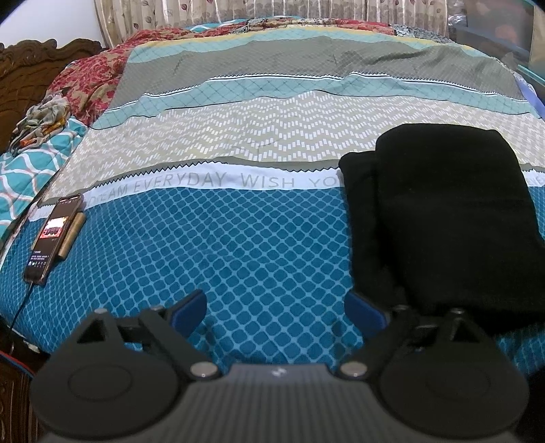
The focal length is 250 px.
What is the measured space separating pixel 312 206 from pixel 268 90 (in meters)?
0.40

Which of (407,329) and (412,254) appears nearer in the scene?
(407,329)

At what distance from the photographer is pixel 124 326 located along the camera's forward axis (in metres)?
0.08

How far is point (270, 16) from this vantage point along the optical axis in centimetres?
93.8

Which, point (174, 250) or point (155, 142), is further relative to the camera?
point (155, 142)

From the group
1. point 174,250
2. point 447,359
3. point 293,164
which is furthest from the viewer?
point 293,164

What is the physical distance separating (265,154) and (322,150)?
0.08 meters

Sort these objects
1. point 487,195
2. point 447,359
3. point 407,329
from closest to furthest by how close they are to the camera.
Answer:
point 447,359 → point 407,329 → point 487,195

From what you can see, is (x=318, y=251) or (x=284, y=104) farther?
(x=284, y=104)

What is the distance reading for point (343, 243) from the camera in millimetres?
228

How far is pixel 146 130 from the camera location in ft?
1.54

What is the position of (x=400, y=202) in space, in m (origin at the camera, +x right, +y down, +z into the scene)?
(0.097, -0.025, 0.183)

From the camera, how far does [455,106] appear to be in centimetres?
43.0

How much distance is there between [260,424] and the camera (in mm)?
42

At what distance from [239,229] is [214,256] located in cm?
3.8

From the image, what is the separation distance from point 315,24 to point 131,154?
86.0 cm

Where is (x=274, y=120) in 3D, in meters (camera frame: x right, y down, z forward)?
(-0.005, -0.193, 0.402)

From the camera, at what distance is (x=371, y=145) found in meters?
0.34

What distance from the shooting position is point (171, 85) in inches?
21.84

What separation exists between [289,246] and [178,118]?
430 millimetres

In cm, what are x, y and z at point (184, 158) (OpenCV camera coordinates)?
(-14.0, -11.3, 34.8)

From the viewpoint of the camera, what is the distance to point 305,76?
519 millimetres

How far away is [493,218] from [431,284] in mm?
73
